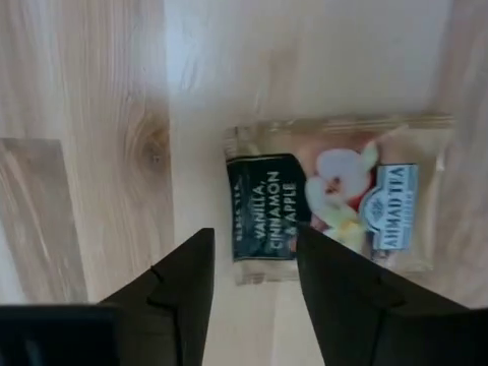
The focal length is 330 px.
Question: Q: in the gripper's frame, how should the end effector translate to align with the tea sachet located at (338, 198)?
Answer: Right: 3.0 cm / up: 1.0 cm.

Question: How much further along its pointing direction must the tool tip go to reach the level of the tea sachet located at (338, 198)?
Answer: 1.6 cm.

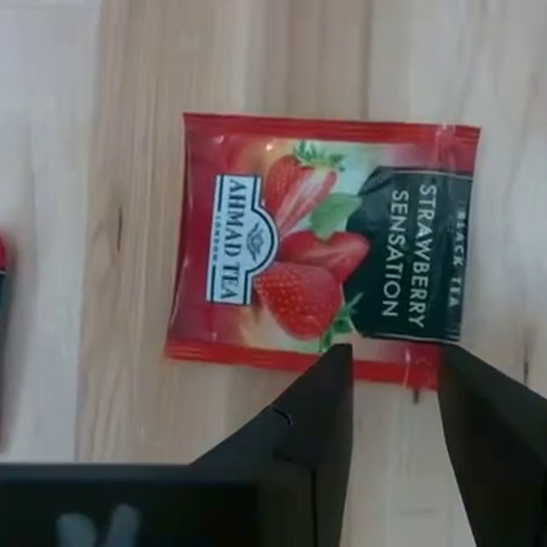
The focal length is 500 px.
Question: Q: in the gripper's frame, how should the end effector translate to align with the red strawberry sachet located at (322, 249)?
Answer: Left: 1.7 cm / up: 1.8 cm.

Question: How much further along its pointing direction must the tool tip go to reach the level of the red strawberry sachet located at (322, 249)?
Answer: 2.4 cm.

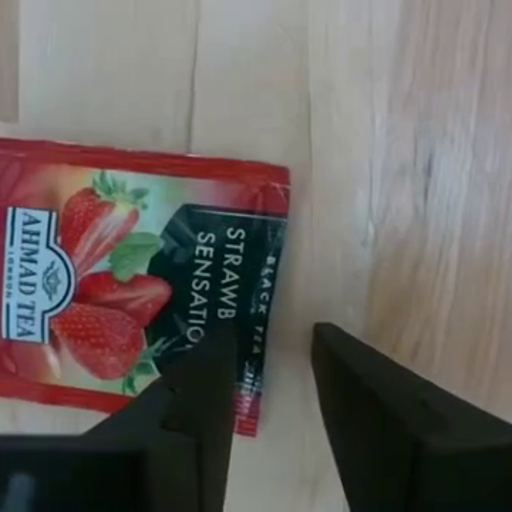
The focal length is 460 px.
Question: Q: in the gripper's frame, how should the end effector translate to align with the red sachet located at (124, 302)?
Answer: Left: 3.5 cm / up: 0.9 cm.

